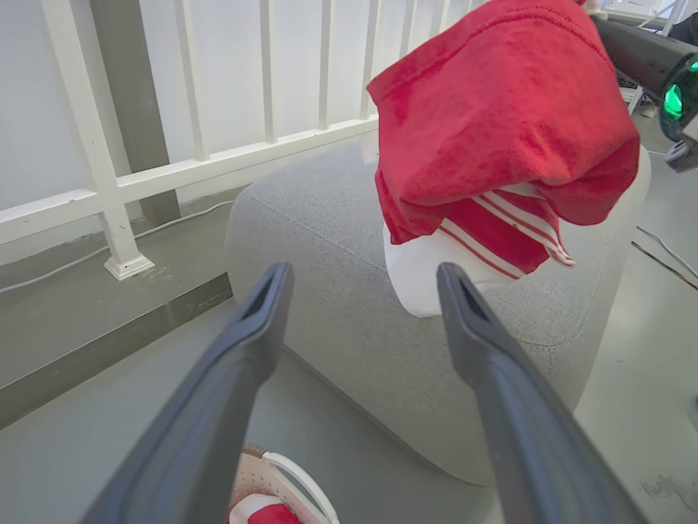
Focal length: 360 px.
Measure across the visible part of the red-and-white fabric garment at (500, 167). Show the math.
Real size: about 16.3 cm
Opposite edges: (450, 27), (536, 267)
Size in the image = sqrt((536 - 450)^2 + (267 - 27)^2) = 255 px
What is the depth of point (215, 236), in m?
0.881
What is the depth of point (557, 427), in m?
0.059
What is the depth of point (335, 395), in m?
0.640
